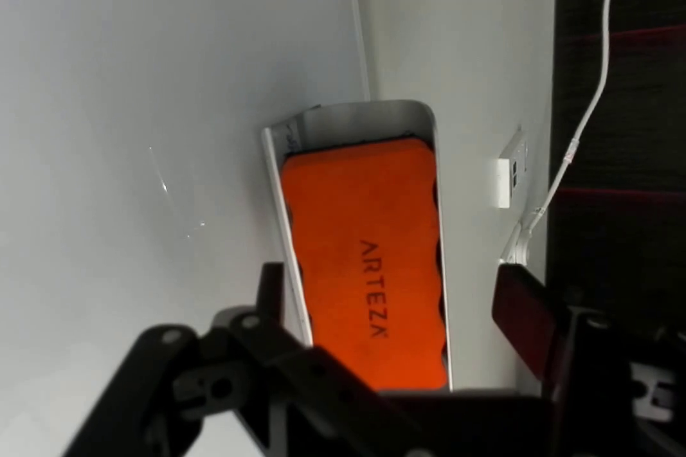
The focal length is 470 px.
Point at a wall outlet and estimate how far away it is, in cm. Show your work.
Location: (512, 161)
Edge pixels: (512, 139), (512, 203)
Span in the image = 203 - 139 = 64 px
Actual span ≈ 8.8 cm
Distance from the camera = focal length × actual span / span in the image = 470 × 8.8 / 64 = 64.6 cm
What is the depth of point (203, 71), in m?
0.169
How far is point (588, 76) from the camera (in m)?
0.931
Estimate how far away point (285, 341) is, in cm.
10.8
